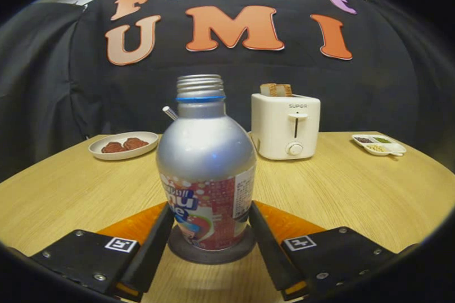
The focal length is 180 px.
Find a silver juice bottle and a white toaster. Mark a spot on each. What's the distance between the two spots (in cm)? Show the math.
Silver juice bottle: pixel (206, 151), depth ~ 9.9 cm
White toaster: pixel (283, 115), depth ~ 33.5 cm
Offset across the image ~ 16.8 cm
Depth offset = 33.5 - 9.9 = 23.6 cm
Straight-line distance = sqrt(offset across the image**2 + depth offset**2) = sqrt(16.8**2 + 23.6**2) = 29.0 cm
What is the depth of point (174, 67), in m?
0.701
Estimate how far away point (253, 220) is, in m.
0.122
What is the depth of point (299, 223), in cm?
9.6
